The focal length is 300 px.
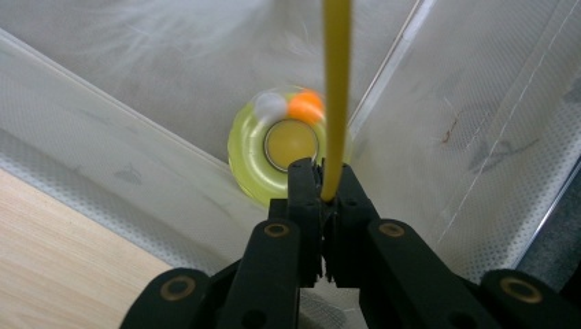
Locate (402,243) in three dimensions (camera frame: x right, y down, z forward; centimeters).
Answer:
(2.6, 1.8, 6.8)

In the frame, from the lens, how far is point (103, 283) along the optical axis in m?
0.270

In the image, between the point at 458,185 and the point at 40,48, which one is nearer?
the point at 458,185

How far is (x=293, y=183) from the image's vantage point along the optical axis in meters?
0.100

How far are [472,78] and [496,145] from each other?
0.050 metres

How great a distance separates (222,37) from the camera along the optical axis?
0.254m

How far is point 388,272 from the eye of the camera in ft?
0.198

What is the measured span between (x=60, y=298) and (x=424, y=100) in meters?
0.341

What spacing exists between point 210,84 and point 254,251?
0.219m

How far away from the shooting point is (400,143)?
0.570ft

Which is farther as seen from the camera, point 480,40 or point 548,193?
point 480,40

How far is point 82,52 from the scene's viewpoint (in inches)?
9.89

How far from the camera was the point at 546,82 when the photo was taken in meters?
0.093

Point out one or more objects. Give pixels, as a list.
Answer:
- yellow strap [336,96]

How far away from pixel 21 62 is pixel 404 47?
318mm

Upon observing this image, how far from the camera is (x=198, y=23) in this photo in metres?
0.252

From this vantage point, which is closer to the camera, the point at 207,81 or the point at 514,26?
the point at 514,26

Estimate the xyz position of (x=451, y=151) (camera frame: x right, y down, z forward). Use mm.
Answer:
(67, -5, 123)
